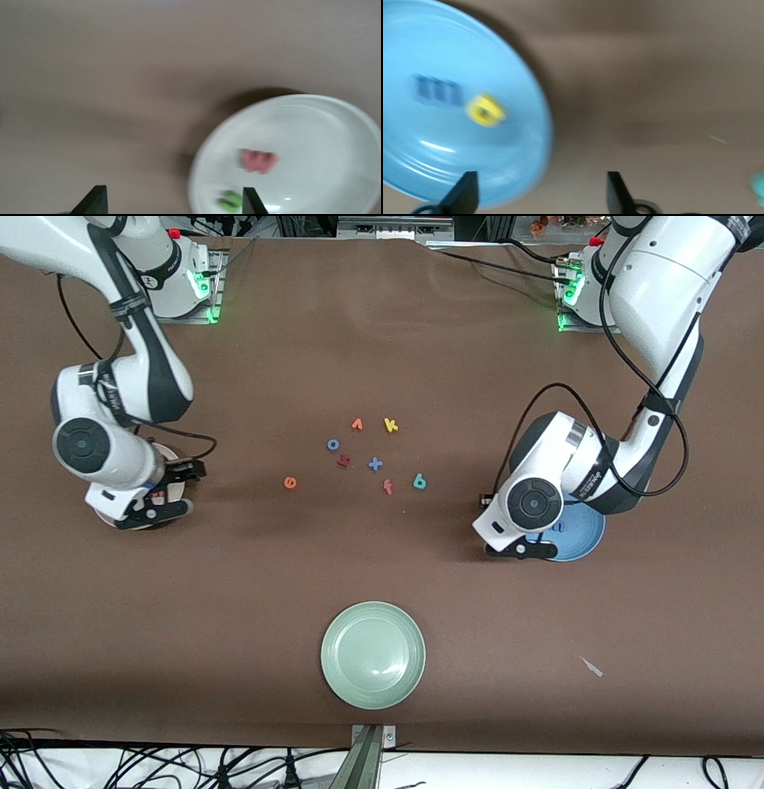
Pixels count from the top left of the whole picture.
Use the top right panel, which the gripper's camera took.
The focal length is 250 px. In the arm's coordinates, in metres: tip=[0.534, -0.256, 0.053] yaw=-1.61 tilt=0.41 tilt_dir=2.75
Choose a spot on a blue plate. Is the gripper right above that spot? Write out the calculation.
Blue plate: pixel (388, 24)
Spot straight below the gripper: (556, 125)
Gap right in the picture: about -0.124 m
Gap up in the picture: about 0.088 m
Picture right, in the arm's axes = (cos(yaw), sin(yaw)) = (cos(-1.61), sin(-1.61)) = (-0.039, -0.999)
Picture up, in the arm's axes = (-sin(yaw), cos(yaw)) = (0.999, -0.039)
Move = gap right * picture right + gap up * picture up = -0.124 * (-0.039, -0.999) + 0.088 * (0.999, -0.039) = (0.093, 0.120) m
New position = tip + move = (0.534, -0.256) + (0.093, 0.120) = (0.627, -0.136) m
Distance to move = sqrt(0.093^2 + 0.120^2) = 0.152 m
Lined up (within 0.02 m)? 0.152 >= 0.02, so no
